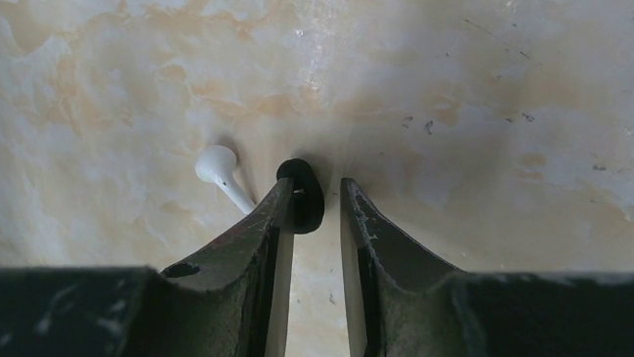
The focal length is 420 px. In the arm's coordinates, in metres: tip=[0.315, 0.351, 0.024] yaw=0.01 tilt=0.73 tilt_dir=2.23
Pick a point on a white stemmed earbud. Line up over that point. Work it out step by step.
White stemmed earbud: at (215, 166)
Where the gripper would land: (323, 182)
Error right in the image ≈ -0.043 m
Error up in the image ≈ 0.000 m
Image right, in the arm's axes = (cos(yaw), sin(yaw)) = (cos(0.01), sin(0.01)) = (1.000, 0.010)
Image up, in the arm's axes = (-sin(yaw), cos(yaw)) = (-0.010, 1.000)
Move = error right × image right + error up × image up = -0.043 × (1.000, 0.010) + 0.000 × (-0.010, 1.000) = (-0.043, 0.000) m
Target = tip + move = (0.315, 0.351) + (-0.043, 0.000) = (0.272, 0.351) m
Distance to move = √((-0.043)² + 0.000²) = 0.043 m
Lined up to begin with (within 0.02 m)? 0.043 ≥ 0.02, so no
